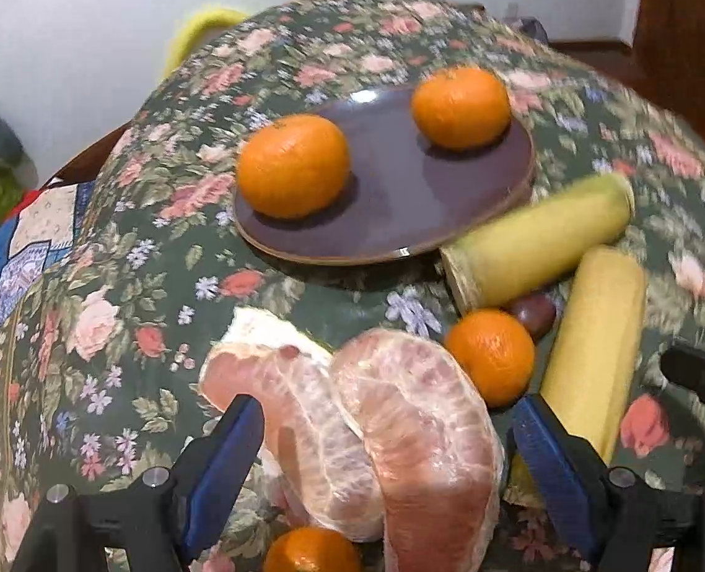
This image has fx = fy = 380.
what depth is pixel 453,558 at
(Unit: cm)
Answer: 9.4 centimetres
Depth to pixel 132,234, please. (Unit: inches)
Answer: 9.8 inches
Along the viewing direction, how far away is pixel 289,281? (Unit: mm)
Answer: 199 millimetres
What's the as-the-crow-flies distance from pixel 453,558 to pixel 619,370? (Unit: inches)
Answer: 3.3 inches
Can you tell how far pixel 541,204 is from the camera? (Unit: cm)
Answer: 16.0 centimetres
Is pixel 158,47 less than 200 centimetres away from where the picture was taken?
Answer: yes
